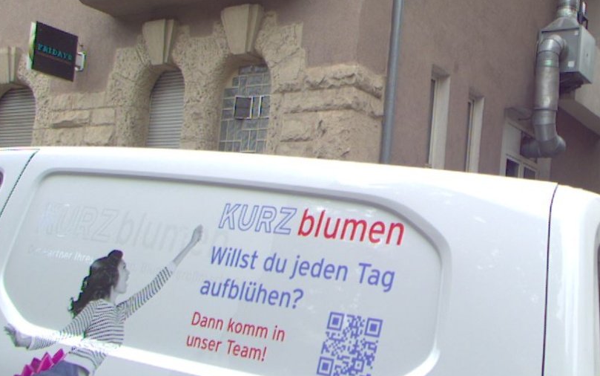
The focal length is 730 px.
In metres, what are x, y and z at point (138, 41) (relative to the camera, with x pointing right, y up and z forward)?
(-2.07, 1.83, 10.20)

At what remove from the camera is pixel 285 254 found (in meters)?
1.86

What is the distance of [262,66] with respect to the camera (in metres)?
8.93

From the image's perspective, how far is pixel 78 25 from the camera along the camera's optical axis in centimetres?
1115

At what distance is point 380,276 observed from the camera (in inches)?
64.5

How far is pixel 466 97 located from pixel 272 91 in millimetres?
2708

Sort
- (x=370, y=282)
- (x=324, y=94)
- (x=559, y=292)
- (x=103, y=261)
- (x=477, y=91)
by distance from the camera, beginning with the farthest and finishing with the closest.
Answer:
(x=477, y=91) > (x=324, y=94) > (x=103, y=261) > (x=370, y=282) > (x=559, y=292)

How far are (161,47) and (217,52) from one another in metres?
0.96

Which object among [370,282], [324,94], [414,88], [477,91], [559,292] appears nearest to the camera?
[559,292]

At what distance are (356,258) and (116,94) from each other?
9.08m

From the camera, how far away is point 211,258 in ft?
6.83

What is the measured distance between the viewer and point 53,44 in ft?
34.9

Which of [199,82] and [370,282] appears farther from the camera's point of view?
[199,82]

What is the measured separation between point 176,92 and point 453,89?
3628 millimetres

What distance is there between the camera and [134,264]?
7.46 ft

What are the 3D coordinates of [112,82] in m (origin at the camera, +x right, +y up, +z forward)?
(-2.46, 1.34, 10.44)

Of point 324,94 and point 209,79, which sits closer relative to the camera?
point 324,94

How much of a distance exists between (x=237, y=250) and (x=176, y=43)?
26.3 ft

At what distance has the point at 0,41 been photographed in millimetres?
12400

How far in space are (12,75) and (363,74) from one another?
257 inches

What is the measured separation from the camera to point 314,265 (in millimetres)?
1899

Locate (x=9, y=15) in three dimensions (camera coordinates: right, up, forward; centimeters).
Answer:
(-440, 251, 1229)

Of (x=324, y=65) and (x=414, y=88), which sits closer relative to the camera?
(x=324, y=65)
